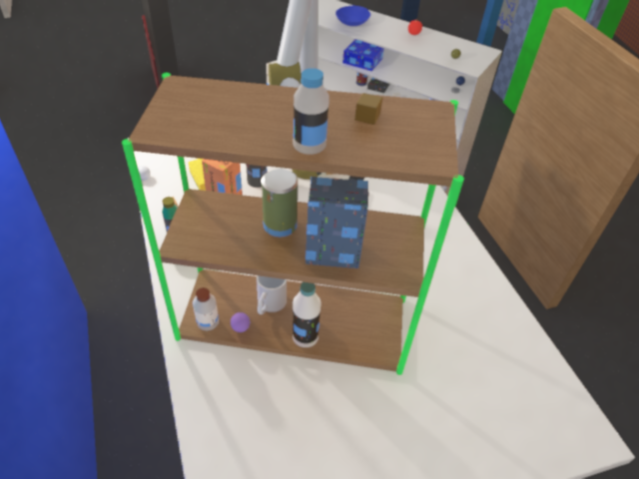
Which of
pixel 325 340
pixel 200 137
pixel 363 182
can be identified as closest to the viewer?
pixel 200 137

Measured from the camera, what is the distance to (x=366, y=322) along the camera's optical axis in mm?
1266

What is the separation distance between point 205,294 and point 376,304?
0.399 m

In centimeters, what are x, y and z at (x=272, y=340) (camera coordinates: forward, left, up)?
(122.0, 10.4, -22.3)

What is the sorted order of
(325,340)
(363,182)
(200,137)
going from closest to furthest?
1. (200,137)
2. (363,182)
3. (325,340)

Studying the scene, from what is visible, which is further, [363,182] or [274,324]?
[274,324]

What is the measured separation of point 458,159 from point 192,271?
1.561m

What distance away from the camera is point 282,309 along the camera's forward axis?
1.277m

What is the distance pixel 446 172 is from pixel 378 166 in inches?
3.79

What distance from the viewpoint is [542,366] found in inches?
48.59

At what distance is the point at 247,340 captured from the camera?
1217mm

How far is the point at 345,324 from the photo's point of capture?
125.9cm

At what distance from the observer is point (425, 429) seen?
1.122 metres

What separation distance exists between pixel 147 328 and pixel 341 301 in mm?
1187

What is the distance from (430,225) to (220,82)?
2.514ft

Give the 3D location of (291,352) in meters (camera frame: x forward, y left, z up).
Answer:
(1.208, 0.062, -0.246)

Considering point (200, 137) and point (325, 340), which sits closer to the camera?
point (200, 137)

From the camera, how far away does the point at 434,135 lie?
2.847 feet

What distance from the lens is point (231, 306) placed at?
1.276m

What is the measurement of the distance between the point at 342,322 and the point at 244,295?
0.239m

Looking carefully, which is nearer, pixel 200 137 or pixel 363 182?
pixel 200 137

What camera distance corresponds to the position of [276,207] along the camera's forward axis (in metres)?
1.006

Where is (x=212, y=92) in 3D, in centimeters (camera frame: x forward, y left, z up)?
(92.6, 18.0, 24.7)
